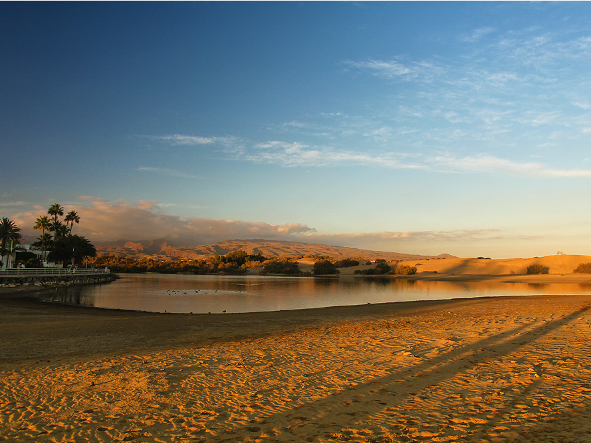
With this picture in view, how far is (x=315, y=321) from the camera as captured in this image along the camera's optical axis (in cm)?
1584

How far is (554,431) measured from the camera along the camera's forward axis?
4.41 m

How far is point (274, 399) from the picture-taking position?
5.68 m

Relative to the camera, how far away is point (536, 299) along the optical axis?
1050 inches

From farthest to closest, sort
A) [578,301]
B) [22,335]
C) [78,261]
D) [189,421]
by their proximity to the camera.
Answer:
[78,261], [578,301], [22,335], [189,421]

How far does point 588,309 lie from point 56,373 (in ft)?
71.7

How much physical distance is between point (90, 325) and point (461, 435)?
13.9 m

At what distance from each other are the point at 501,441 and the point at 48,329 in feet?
46.7

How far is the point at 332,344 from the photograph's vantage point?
9.99 metres

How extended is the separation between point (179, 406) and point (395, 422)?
10.0ft

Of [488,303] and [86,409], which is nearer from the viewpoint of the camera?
[86,409]

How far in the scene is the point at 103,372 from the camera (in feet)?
23.4

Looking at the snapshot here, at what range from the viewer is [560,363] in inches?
297

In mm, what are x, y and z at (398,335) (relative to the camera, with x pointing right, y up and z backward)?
(3144, -3467, -11355)

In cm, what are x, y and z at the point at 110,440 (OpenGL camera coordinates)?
(-222, -262, -441)

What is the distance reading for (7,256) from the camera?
56.8 metres

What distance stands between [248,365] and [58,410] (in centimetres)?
341

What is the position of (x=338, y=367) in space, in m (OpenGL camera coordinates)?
(0.87, -2.94, -7.50)

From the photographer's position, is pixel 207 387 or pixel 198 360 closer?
pixel 207 387

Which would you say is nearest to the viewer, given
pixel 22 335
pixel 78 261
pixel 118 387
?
pixel 118 387

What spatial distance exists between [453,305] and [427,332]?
12.0 meters

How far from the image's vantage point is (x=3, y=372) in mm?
7263

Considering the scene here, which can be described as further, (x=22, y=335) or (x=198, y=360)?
(x=22, y=335)
